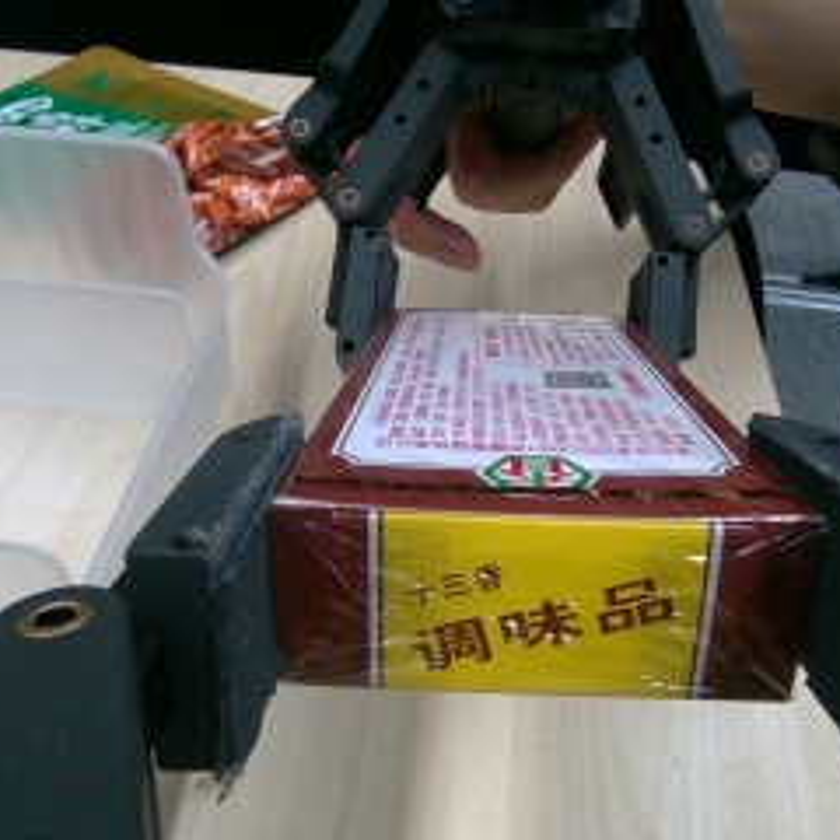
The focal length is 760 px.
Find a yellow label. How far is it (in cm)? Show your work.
Location: (544, 603)
Opposite edges: (374, 599), (707, 609)
Size in the image = √((707 − 374)² + (609 − 599)²) = 333 px
Physical size ≈ 3.6 cm
Distance = focal length × physical size / size in the image = 760 × 3.6 / 333 = 8.2 cm
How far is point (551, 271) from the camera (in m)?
0.37
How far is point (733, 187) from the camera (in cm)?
17.9
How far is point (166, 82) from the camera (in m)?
0.47
